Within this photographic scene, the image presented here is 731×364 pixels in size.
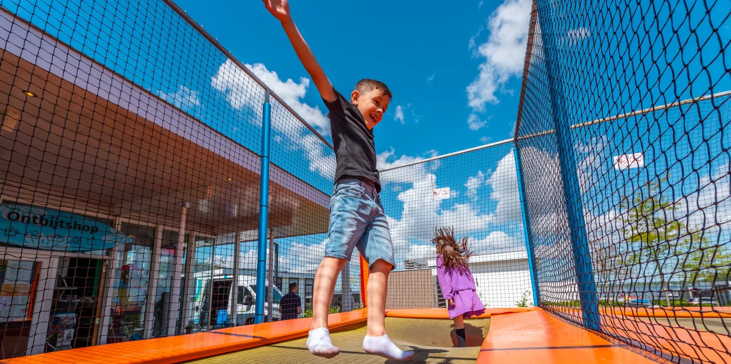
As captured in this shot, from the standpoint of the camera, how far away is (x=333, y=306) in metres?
6.96

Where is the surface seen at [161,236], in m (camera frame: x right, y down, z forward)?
(-4.11, 1.11, 7.40)

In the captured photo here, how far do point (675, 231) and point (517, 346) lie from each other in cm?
779

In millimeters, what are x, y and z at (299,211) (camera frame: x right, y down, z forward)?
(-1305, 588, 7258)

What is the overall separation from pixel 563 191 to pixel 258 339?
2.32 m

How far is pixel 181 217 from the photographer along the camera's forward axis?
6961mm

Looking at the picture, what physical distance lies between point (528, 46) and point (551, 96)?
1.06 meters

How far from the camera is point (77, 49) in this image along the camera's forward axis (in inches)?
125

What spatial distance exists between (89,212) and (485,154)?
22.6 feet

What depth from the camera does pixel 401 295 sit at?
623cm

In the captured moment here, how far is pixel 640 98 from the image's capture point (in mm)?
1492

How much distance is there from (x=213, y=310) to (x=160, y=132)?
4.89 meters

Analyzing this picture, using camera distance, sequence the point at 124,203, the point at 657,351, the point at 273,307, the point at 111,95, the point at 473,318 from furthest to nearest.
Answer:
the point at 273,307
the point at 124,203
the point at 473,318
the point at 111,95
the point at 657,351

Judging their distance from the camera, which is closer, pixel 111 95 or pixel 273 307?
pixel 111 95

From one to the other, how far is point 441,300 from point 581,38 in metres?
6.06

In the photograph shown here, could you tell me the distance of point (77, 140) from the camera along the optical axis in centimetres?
478

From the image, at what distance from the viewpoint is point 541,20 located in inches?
114

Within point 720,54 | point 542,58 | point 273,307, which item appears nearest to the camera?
point 720,54

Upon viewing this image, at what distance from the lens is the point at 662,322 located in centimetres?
271

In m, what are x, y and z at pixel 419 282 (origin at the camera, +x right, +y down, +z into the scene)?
(0.97, 1.81, 6.61)

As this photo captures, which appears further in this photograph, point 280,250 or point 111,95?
point 280,250

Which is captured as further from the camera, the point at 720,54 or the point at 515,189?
the point at 515,189

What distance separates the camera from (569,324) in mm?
2521
